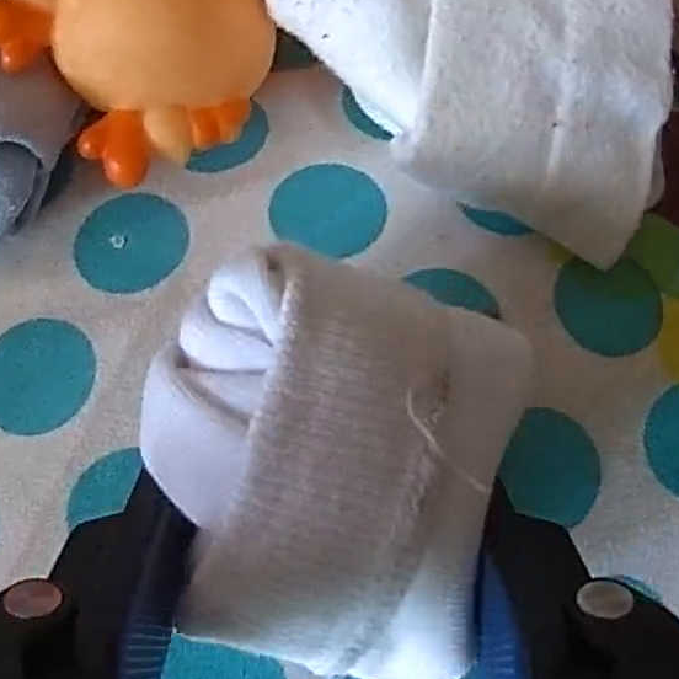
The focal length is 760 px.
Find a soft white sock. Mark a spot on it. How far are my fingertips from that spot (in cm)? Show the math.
Where the fingertips would meet: pixel (314, 451), depth ≈ 13.1 cm
Soft white sock: pixel (331, 416), depth ≈ 9.1 cm
Forward = object depth - fingertip depth = 9.1 - 13.1 = -4.0 cm
Right of the fingertips ≈ 0.2 cm
Down from the fingertips ≈ -1.5 cm
Distance = √(forward² + right² + down²) = √((-4.0)² + 0.2² + (-1.5)²) = 4.3 cm
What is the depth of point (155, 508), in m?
0.09
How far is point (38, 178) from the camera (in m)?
0.14
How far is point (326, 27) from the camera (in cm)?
12.8
